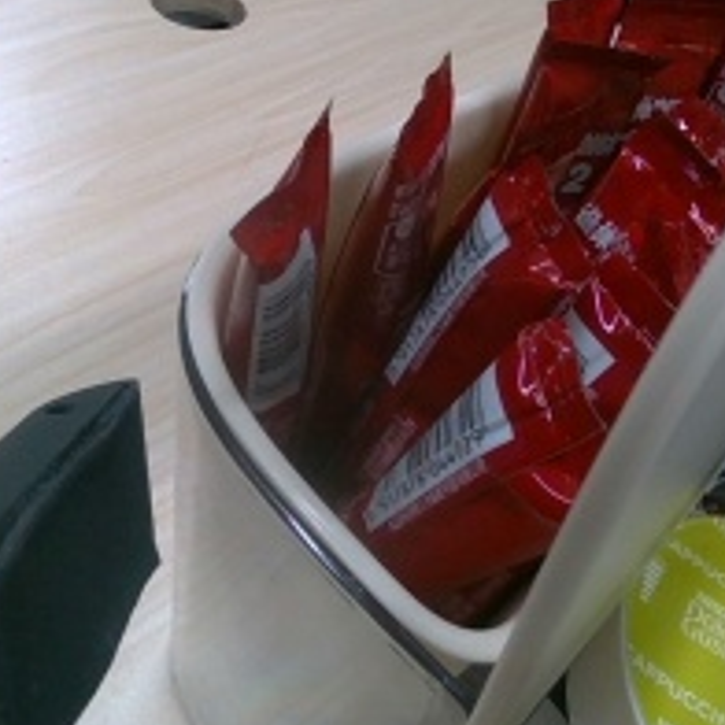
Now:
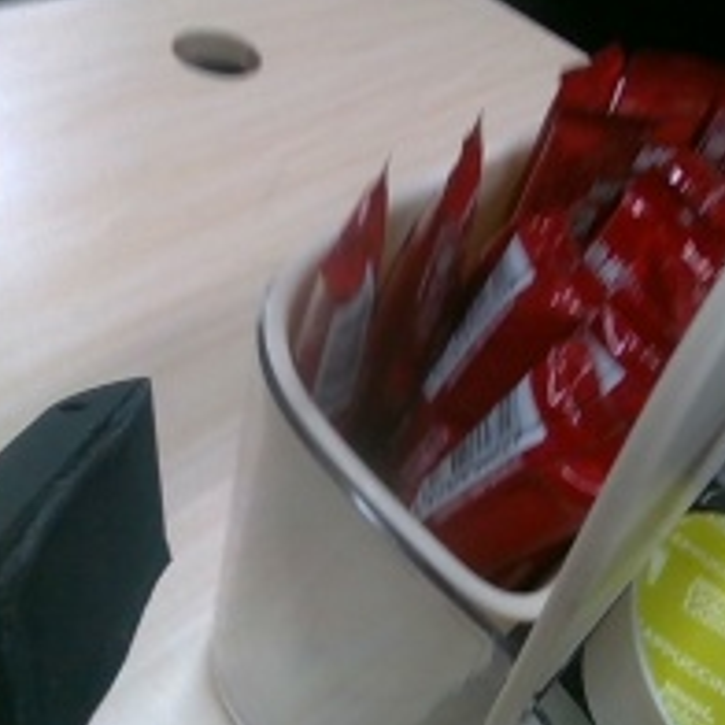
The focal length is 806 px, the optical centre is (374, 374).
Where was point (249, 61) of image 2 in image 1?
[234, 13]
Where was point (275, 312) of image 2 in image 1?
[200, 289]
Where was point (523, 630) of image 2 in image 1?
[480, 674]
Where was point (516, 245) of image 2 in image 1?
[488, 207]
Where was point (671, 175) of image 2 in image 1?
[677, 126]
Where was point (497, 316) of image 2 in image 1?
[467, 288]
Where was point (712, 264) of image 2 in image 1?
[717, 230]
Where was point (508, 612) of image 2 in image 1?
[461, 651]
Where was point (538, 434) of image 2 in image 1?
[504, 433]
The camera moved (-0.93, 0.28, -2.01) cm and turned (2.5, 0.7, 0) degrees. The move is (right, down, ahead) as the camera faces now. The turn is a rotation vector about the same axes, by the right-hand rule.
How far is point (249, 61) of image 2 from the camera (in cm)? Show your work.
In image 1: (234, 13)
Lens distortion: small
Without the rotation = (234, 13) rotated by (-2.5, -0.7, 0) degrees = (226, 54)
Shift in x = 226 - 249 = -23 px
Pixels from centre = 226 - 374 = -148 px
Depth = (focal length * move right - pixels from centre * move ahead) / shift = (806 * (-0.93) - (-148) * (-2.01)) / (-23) = (-749.58 - 297.48) / (-23) = -1047.06 / (-23) = 45.5 cm
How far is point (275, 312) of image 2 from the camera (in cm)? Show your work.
In image 1: (200, 289)
Lens distortion: small
Without the rotation = (200, 289) rotated by (-2.5, -0.7, 0) degrees = (190, 324)
Shift in x = 190 - 275 = -85 px
Pixels from centre = 190 - 374 = -184 px
Depth = (focal length * move right - pixels from centre * move ahead) / shift = (806 * (-0.93) - (-184) * (-2.01)) / (-85) = (-749.58 - 369.84) / (-85) = -1119.42 / (-85) = 13.2 cm
